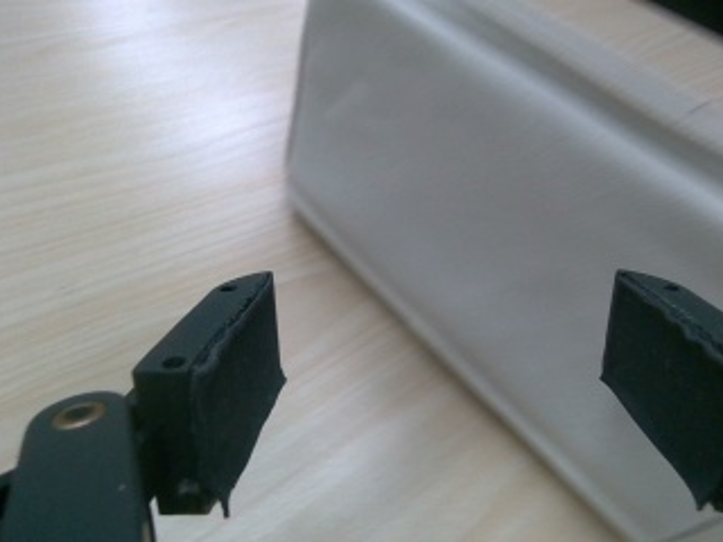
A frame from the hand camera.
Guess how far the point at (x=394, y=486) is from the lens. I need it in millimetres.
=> 165
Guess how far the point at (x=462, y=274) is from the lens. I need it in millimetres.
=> 178
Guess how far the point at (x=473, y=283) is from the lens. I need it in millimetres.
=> 175
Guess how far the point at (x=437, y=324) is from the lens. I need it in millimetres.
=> 194
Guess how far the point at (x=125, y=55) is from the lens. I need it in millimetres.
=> 320
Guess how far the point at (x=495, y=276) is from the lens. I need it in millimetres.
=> 168
